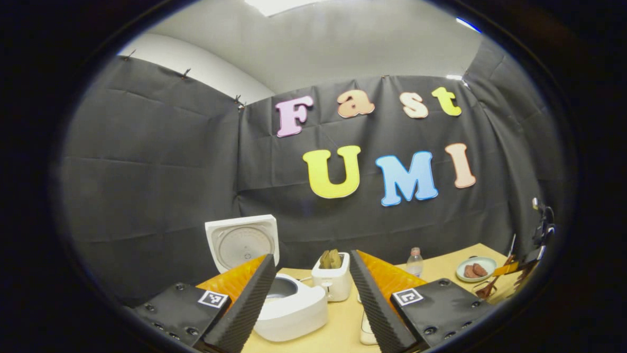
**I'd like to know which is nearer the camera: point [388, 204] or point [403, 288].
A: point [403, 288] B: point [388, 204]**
A: point [403, 288]

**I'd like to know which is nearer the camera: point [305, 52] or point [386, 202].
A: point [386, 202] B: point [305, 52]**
A: point [386, 202]

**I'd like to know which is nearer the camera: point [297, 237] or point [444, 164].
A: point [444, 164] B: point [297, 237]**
A: point [444, 164]

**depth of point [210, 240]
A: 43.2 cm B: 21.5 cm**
A: 43.2 cm

